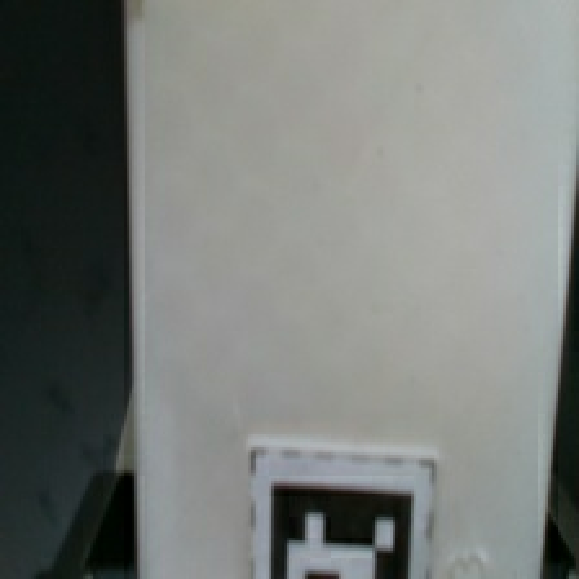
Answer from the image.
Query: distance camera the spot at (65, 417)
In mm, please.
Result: The spot at (65, 417) is at a depth of 229mm.
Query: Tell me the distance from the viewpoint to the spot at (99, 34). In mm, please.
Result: The camera is separated from the spot at (99, 34) by 199mm.
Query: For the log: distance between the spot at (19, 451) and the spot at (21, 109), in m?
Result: The distance of the spot at (19, 451) from the spot at (21, 109) is about 0.106m.
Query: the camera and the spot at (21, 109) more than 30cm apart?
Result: No
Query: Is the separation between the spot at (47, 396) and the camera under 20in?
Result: Yes
